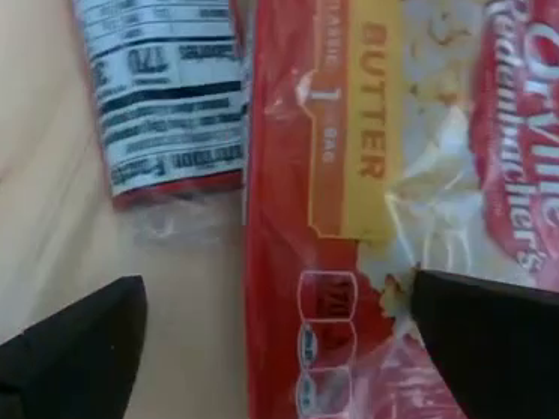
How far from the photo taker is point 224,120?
0.128 meters

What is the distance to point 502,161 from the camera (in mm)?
131

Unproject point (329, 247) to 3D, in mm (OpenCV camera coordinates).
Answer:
(11, 9, 113)

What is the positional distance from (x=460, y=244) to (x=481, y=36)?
0.057 m

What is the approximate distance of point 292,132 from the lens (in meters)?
0.114

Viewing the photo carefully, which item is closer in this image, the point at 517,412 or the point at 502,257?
the point at 517,412

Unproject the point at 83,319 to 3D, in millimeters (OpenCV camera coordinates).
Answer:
(-34, 19, 80)

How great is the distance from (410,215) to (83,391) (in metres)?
0.081

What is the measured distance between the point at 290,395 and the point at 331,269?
0.030 m

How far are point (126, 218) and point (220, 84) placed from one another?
0.048 meters

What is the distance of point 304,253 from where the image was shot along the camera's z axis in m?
0.111

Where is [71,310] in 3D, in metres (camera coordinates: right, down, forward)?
(-0.038, 0.018, 0.085)

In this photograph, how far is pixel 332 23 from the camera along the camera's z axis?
0.120 m

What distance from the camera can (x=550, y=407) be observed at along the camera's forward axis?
69 mm

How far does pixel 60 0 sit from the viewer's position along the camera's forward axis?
0.154 meters

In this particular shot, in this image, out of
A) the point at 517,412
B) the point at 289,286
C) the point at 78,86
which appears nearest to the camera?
the point at 517,412

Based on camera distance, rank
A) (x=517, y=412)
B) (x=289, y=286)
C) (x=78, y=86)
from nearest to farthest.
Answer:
(x=517, y=412), (x=289, y=286), (x=78, y=86)

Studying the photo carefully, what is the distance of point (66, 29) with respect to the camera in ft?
0.497

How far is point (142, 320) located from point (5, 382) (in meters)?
0.047

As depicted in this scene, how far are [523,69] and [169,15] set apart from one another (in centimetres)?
9.8

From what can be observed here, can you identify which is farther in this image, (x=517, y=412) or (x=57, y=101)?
(x=57, y=101)

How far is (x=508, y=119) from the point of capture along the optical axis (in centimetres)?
13.5

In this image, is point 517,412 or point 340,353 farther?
point 340,353
